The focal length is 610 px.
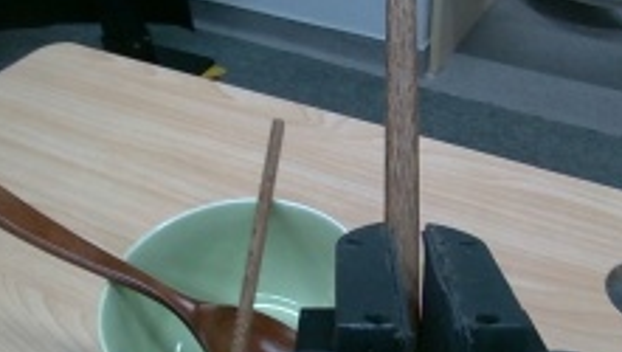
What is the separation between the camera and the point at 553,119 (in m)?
1.47

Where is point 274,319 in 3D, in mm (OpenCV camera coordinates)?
(-18, 72, 304)

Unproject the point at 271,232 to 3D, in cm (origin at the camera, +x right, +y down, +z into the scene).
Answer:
(-2.0, 3.0, 31.8)

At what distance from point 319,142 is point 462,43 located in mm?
1418

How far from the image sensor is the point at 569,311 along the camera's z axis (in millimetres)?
328

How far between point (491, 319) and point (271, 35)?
180.6 cm

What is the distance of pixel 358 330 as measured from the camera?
7.5 cm

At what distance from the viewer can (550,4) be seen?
1906 mm

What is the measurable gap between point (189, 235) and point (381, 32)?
143.0 centimetres

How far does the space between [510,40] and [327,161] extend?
1478mm

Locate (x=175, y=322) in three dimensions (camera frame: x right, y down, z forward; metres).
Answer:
(-0.069, 0.076, 0.314)

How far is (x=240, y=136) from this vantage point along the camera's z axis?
47.5 cm

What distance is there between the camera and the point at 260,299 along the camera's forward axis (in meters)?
0.33

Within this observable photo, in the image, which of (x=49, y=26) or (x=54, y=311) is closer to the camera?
(x=54, y=311)

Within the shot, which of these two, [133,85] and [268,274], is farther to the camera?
[133,85]

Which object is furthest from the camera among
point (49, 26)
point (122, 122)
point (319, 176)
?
point (49, 26)

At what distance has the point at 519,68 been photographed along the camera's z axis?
1646 mm

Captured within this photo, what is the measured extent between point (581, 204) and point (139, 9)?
4.639ft

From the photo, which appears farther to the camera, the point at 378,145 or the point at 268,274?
the point at 378,145

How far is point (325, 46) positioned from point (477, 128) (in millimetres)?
525

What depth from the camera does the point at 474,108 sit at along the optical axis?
152.1 cm

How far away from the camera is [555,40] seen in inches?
68.59

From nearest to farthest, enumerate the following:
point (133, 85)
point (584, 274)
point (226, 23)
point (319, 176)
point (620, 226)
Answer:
point (584, 274), point (620, 226), point (319, 176), point (133, 85), point (226, 23)
